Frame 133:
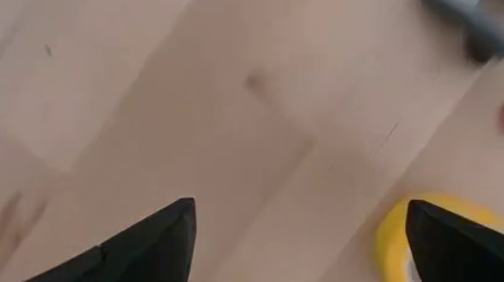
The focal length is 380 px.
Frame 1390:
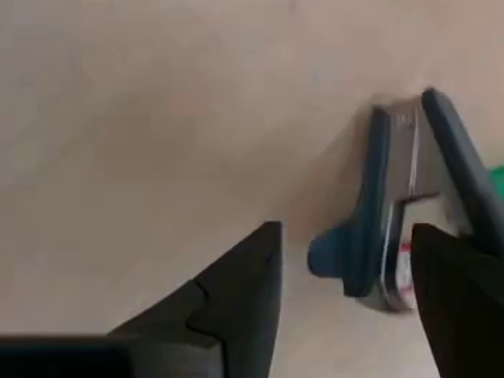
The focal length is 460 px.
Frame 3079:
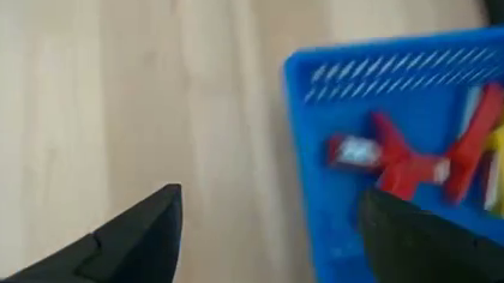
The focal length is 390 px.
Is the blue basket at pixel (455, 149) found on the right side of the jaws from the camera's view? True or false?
true
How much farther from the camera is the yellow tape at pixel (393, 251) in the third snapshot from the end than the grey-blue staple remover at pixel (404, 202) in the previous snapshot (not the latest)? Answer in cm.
8.0 cm
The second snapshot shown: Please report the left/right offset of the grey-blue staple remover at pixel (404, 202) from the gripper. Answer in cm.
right 1.4 cm
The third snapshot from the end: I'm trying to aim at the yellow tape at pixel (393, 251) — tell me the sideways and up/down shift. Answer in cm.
right 5.4 cm, down 6.2 cm
